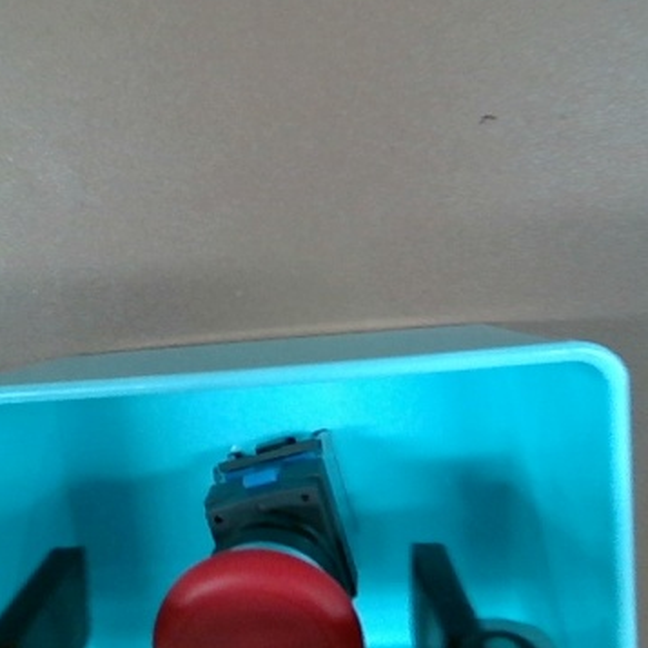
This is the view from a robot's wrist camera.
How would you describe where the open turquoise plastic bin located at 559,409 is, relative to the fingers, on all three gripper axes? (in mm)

67 right, then 42 up, then 11 back

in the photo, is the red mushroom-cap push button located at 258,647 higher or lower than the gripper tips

lower

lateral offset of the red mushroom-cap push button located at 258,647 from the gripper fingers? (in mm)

4 right

